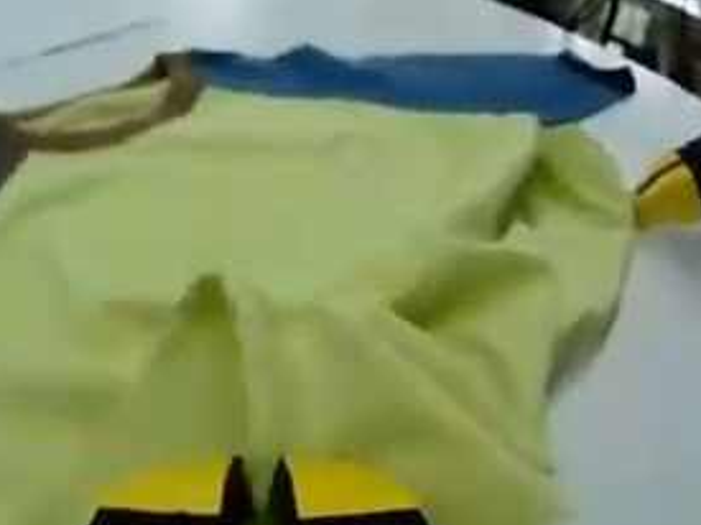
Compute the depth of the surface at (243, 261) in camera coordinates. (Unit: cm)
19.4 centimetres

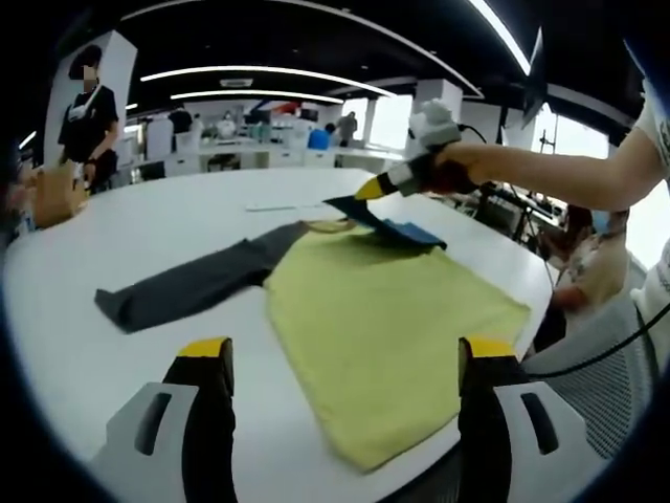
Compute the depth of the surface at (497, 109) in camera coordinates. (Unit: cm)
329.1 centimetres

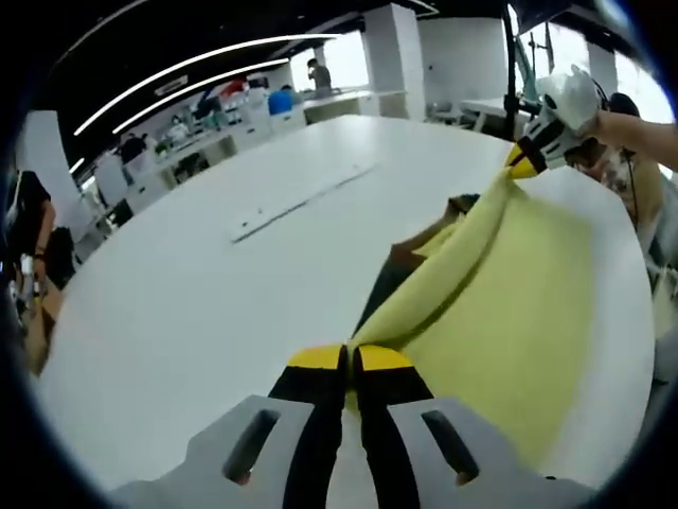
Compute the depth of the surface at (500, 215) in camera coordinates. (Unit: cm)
21.6 centimetres

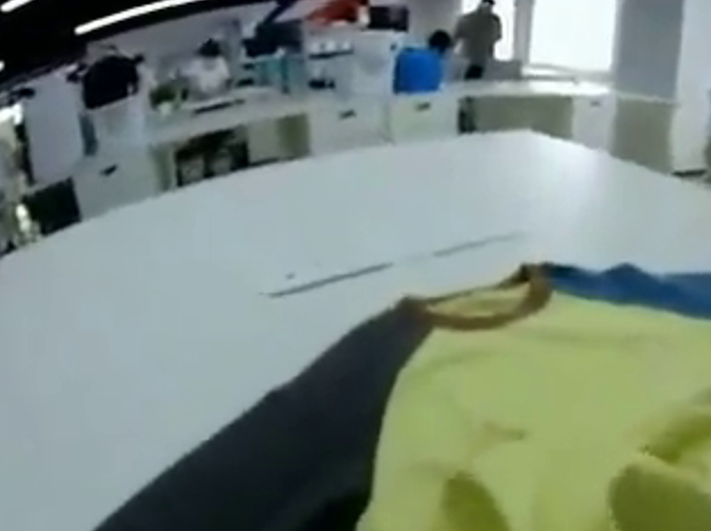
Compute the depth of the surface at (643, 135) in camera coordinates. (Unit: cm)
351.1 centimetres

